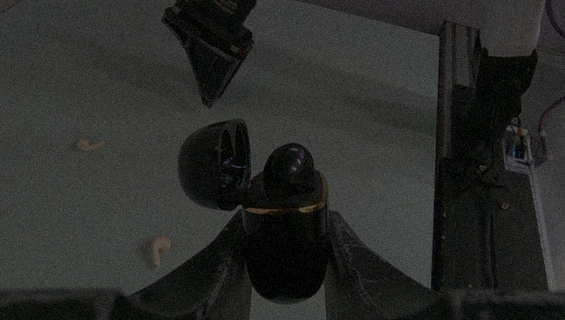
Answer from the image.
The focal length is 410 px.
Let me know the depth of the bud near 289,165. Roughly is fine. 0.11 m
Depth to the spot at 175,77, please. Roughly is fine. 0.61 m
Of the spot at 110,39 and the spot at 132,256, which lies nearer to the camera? the spot at 132,256
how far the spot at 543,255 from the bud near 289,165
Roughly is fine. 0.47 m
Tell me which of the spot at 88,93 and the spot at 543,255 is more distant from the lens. the spot at 88,93
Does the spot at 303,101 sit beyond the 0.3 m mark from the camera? yep
